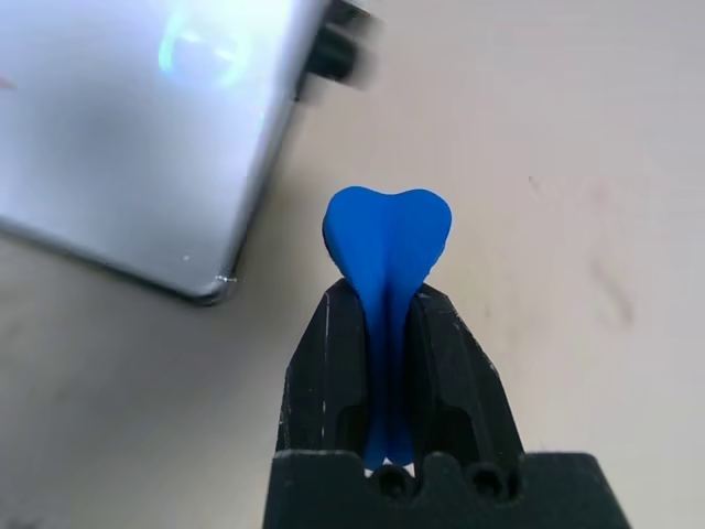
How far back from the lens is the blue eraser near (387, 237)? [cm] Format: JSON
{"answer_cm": 11.5}
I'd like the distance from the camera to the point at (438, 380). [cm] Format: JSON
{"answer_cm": 8.2}
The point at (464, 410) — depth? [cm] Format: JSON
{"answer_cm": 7.6}
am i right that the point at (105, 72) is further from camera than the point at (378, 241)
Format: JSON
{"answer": true}
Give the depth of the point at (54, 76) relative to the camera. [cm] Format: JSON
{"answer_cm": 15.8}
